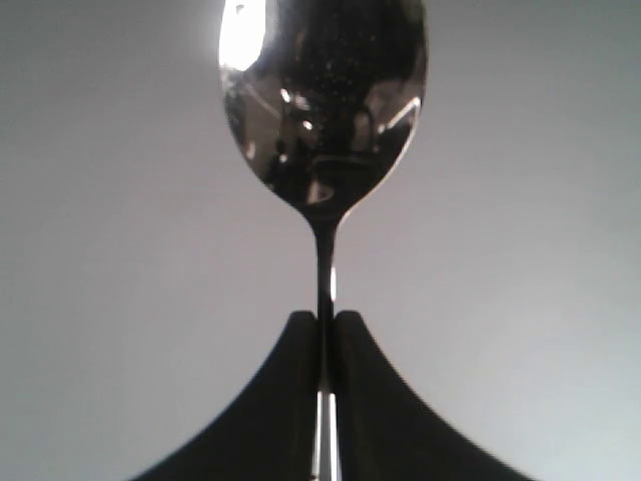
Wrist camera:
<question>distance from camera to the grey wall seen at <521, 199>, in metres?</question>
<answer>Roughly 0.623 m.</answer>
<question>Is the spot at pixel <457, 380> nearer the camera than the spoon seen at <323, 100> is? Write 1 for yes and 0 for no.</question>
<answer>0</answer>
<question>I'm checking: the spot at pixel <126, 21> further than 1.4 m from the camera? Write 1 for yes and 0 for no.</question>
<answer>0</answer>
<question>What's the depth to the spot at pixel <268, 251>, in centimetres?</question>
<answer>Roughly 64.2 cm.</answer>
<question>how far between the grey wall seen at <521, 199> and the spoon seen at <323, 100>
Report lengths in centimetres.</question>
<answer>Roughly 57.9 cm.</answer>
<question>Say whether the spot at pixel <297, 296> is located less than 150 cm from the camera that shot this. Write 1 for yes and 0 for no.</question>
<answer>1</answer>
